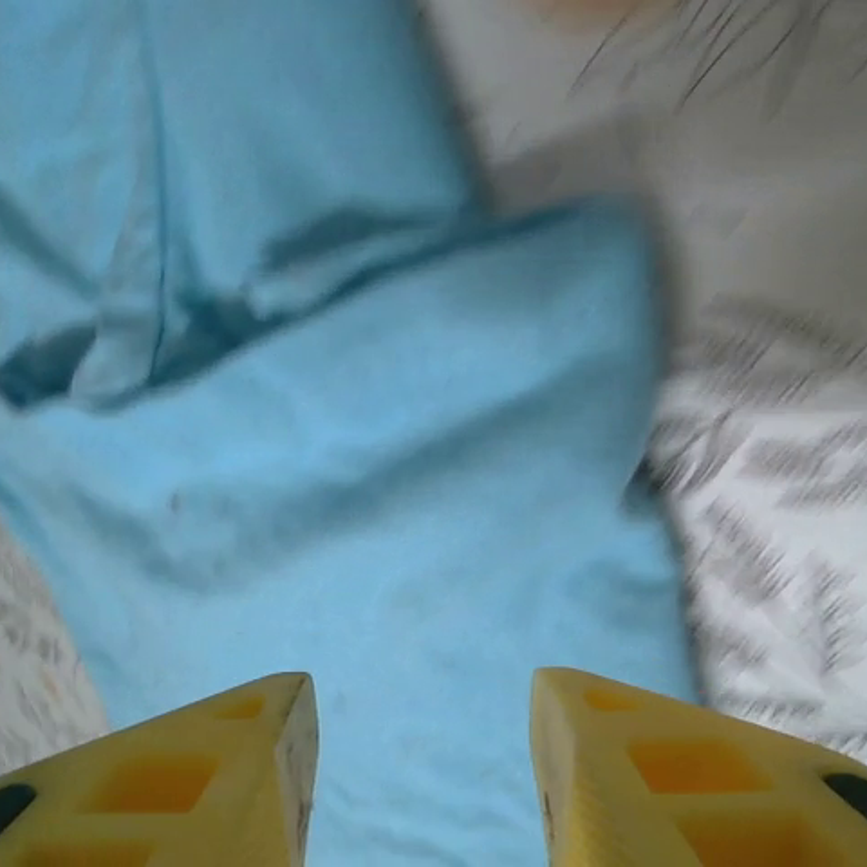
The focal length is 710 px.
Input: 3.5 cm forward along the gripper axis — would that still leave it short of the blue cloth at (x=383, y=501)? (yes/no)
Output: Yes
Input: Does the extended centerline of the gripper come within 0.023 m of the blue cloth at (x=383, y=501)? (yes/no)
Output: Yes
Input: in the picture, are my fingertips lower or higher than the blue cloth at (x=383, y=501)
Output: Lower
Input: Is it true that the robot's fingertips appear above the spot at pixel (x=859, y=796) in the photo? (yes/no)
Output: Yes
